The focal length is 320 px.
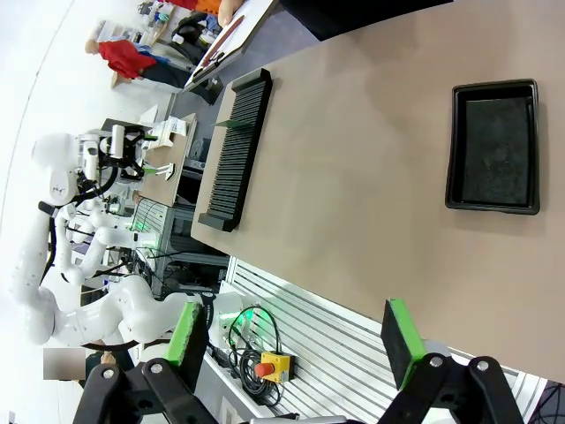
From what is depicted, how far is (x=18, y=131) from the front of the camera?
10.800 feet

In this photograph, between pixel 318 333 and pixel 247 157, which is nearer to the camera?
pixel 318 333

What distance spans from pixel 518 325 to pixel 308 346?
1.888 feet

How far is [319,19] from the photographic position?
0.663 metres

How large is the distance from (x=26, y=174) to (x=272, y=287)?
4.561m

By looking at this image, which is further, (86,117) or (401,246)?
(86,117)

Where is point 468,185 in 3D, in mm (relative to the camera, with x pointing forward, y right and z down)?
(394, 260, -46)

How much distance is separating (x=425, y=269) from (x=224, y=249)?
60.7cm

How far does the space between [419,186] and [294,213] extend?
0.300 meters

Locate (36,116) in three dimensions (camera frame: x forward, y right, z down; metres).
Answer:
(3.424, -3.569, -1.478)

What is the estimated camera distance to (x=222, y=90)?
3.484m

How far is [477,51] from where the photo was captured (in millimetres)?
403

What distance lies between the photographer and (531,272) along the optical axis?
311 millimetres

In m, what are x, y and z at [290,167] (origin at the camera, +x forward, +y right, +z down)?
(0.739, 0.018, -0.120)

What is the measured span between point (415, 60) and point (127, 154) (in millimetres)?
662

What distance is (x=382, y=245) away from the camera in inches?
20.01

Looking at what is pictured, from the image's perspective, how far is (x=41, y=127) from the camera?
11.501 ft

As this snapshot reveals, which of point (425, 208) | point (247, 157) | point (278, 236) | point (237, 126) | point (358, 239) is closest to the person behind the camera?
point (425, 208)

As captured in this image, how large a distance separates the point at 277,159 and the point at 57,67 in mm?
4705

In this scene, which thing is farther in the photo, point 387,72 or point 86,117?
point 86,117

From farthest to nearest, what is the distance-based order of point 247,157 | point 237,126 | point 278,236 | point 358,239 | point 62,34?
point 62,34 → point 237,126 → point 247,157 → point 278,236 → point 358,239

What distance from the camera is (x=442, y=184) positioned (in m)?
0.439

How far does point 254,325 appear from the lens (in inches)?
38.50
